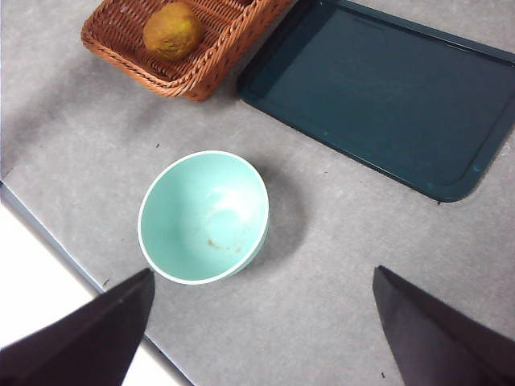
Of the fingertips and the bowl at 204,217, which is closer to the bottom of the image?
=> The fingertips
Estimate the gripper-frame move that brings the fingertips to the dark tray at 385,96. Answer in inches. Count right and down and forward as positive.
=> (5, -1, 11)
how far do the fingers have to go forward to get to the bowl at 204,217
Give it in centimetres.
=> 23
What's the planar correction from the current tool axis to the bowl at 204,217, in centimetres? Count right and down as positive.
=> (-6, 8)
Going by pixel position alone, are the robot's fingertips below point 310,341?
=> No
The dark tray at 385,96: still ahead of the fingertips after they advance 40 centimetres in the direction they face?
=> No
